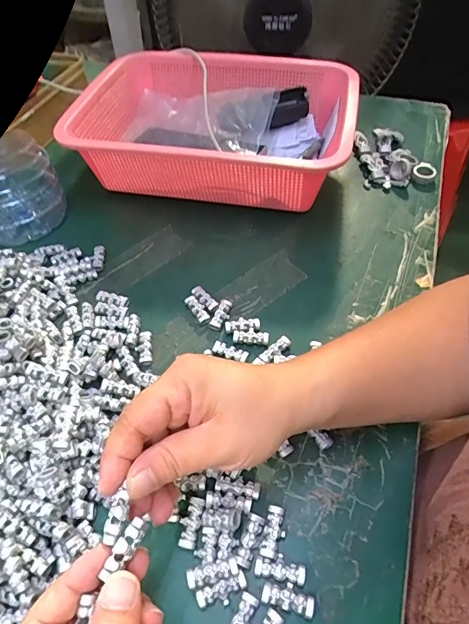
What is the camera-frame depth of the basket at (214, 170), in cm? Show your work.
Opposite edges: (60, 116), (351, 149)
Actual size parallel to the image plane: about 33.9 cm
Size in pixels = sqrt((351 - 60)^2 + (149 - 116)^2) = 293 px
Focal length: about 420 px
Depth = focal length * actual size / size in pixels = 420 * 33.9 / 293 = 48.6 cm
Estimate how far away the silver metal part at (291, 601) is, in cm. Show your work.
Opposite edges: (262, 590), (314, 608)
Actual size parallel to the image plane: about 3.2 cm
Size in pixels = sqrt((314 - 262)^2 + (608 - 590)^2) = 55 px
Depth = focal length * actual size / size in pixels = 420 * 3.2 / 55 = 24.4 cm
